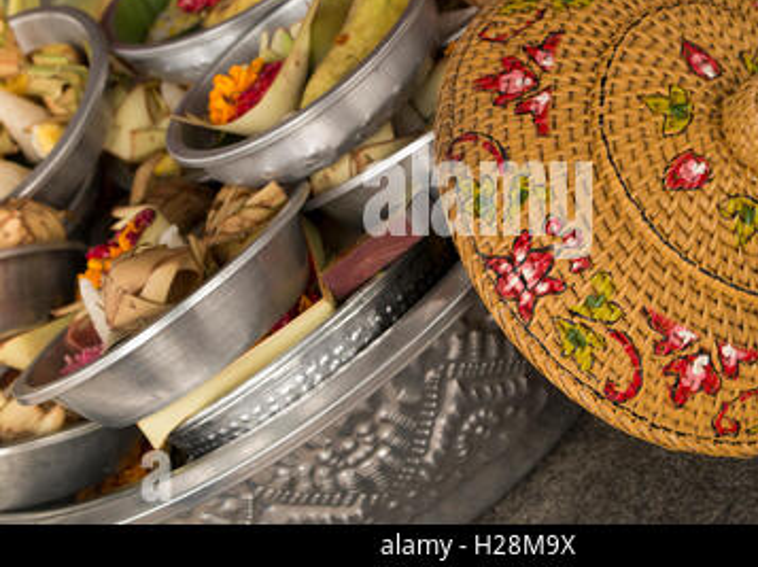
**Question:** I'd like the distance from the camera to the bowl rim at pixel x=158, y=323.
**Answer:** ~53.3 cm

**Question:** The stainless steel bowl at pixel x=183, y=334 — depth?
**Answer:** ~54.5 cm

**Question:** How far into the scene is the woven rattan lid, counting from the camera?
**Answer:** ~52.0 cm

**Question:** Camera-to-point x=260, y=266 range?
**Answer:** ~55.7 cm

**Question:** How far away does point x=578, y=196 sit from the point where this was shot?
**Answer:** ~52.3 cm

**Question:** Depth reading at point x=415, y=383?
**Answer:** ~58.1 cm

